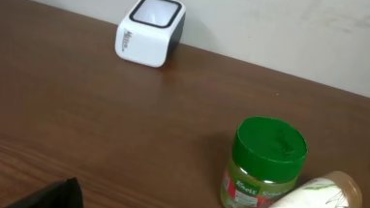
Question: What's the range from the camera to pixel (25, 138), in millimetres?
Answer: ~368 millimetres

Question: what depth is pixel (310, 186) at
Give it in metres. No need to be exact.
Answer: ~0.28 metres

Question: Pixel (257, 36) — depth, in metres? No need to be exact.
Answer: ~0.59 metres

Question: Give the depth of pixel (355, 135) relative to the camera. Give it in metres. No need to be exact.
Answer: ~0.45 metres

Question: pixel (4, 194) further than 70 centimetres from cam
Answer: no

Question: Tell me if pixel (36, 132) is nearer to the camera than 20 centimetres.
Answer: no

